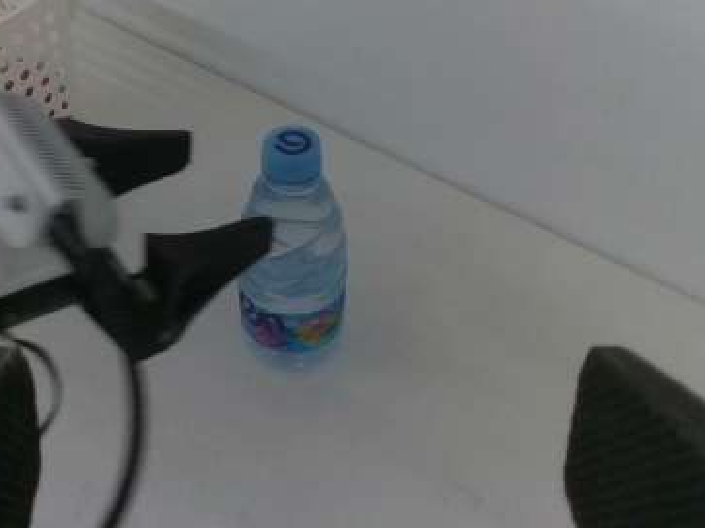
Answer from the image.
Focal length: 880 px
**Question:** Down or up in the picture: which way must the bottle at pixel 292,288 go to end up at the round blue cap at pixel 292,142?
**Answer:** up

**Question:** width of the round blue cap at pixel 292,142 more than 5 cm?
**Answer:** no

